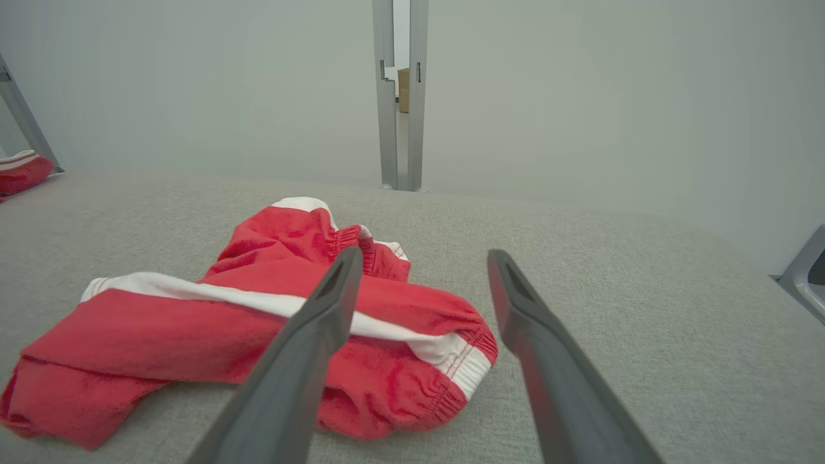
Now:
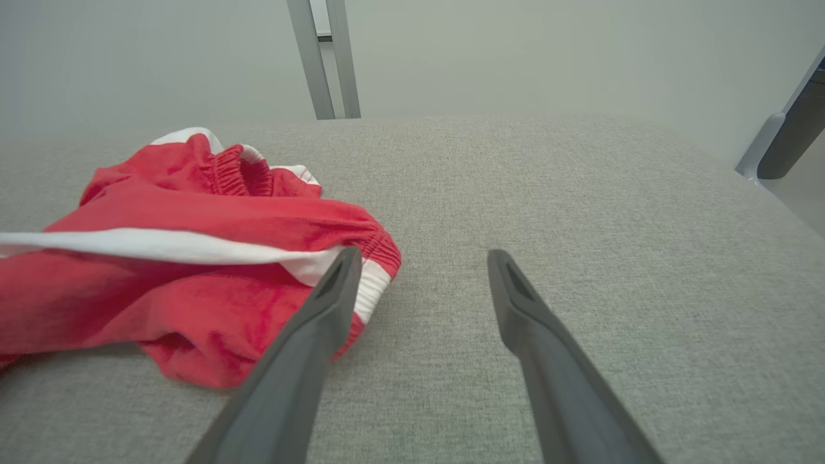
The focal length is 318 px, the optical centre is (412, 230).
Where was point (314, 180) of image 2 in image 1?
[405, 256]
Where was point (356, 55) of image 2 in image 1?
[425, 131]
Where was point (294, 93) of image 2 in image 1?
[365, 155]
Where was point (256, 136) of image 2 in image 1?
[347, 203]
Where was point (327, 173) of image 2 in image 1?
[412, 248]
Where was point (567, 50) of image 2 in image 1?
[619, 147]
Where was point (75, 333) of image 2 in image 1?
[232, 371]
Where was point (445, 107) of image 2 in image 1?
[498, 183]
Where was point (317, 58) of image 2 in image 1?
[391, 130]
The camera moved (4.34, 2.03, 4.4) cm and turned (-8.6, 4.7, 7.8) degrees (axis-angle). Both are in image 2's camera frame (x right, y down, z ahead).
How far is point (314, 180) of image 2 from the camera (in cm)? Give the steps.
In image 1: (405, 256)
Lens distortion: small
With the camera's turn undone = (405, 256) rotated by (8.6, -4.7, -7.8) degrees = (379, 211)
Shift in x = 379 - 314 = 65 px
Pixels from centre = 379 - 412 = -33 px
Depth = (focal length * move right - pixels from centre * move ahead) / shift = (318 * 4.34 - (-33) * 4.4) / 65 = (1380.12 - (-145.2)) / 65 = 1525.32 / 65 = 23.5 cm
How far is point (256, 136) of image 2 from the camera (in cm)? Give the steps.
In image 1: (347, 203)
Lens distortion: small
With the camera's turn undone = (347, 203) rotated by (8.6, -4.7, -7.8) degrees = (311, 164)
Shift in x = 311 - 256 = 55 px
Pixels from centre = 311 - 412 = -101 px
Depth = (focal length * move right - pixels from centre * move ahead) / shift = (318 * 4.34 - (-101) * 4.4) / 55 = (1380.12 - (-444.4)) / 55 = 1824.52 / 55 = 33.2 cm
